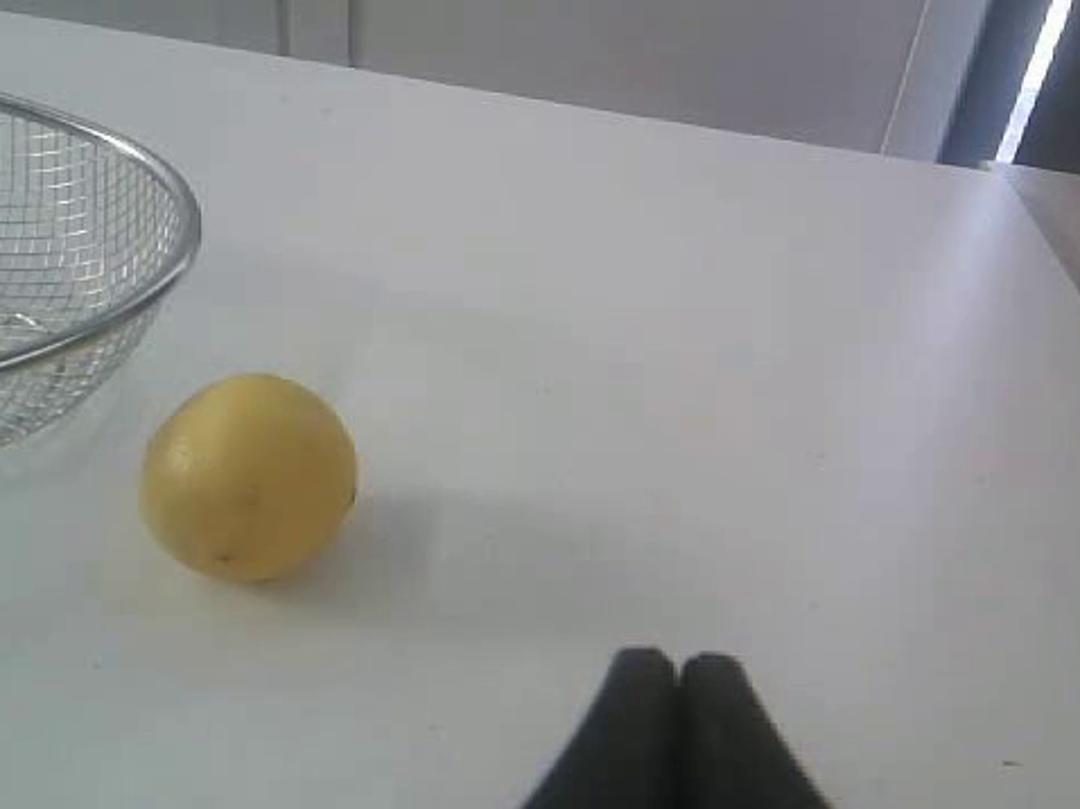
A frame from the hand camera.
What's the depth to the lemon? No need to be exact.
31 centimeters
Would the lemon make it through a 4.3 centimeters-wide passage?
no
